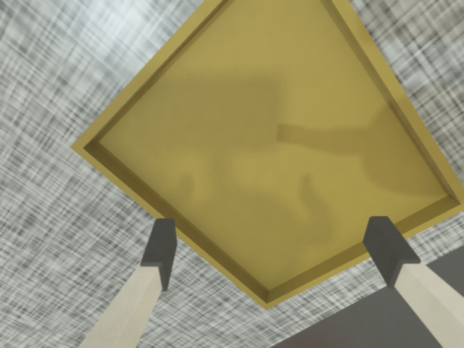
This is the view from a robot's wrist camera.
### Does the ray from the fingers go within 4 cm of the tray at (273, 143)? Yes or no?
yes

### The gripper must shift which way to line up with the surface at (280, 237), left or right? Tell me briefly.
Easy: right.

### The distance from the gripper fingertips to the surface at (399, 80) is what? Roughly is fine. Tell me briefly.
15 cm from the fingertips.

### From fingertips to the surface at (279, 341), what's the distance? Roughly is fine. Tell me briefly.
29 cm away.

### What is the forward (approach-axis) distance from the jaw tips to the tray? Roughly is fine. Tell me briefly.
Approx. 11 cm.

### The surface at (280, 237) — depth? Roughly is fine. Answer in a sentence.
It's 26 cm away.

